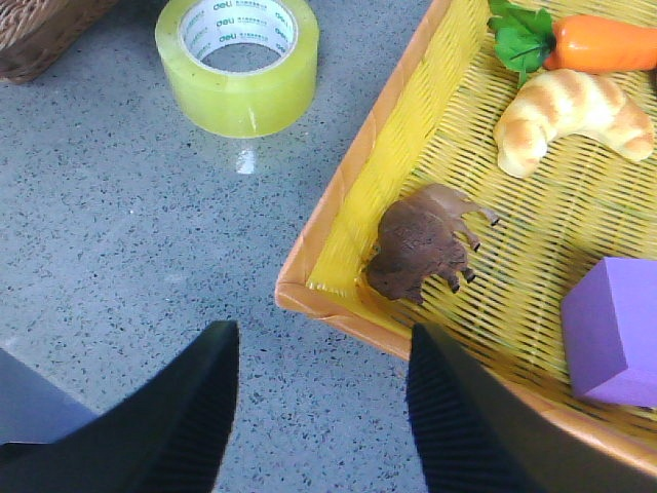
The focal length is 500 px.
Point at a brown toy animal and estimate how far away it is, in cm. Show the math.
Position in the image: (421, 247)
Endpoints: (378, 225), (466, 262)
Size in pixels = √((466 - 378)² + (262 - 225)²) = 95 px
True size ≈ 5.5 cm
Depth = focal length · true size / size in pixels = 500 · 5.5 / 95 = 28.9 cm
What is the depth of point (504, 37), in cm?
36.7
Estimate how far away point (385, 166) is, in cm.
30.2
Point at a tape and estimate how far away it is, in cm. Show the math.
Position in the image: (254, 103)
Endpoints: (164, 68), (316, 68)
Size in pixels = 316 - 164 = 152 px
True size ≈ 10.1 cm
Depth = focal length · true size / size in pixels = 500 · 10.1 / 152 = 33.2 cm
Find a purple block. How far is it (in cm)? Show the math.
Position in the image: (610, 308)
Endpoints: (609, 258), (609, 402)
Size in pixels = 402 - 258 = 144 px
True size ≈ 7.7 cm
Depth = focal length · true size / size in pixels = 500 · 7.7 / 144 = 26.7 cm
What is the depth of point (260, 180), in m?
0.352
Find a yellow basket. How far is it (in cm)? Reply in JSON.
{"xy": [585, 207], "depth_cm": 34.6}
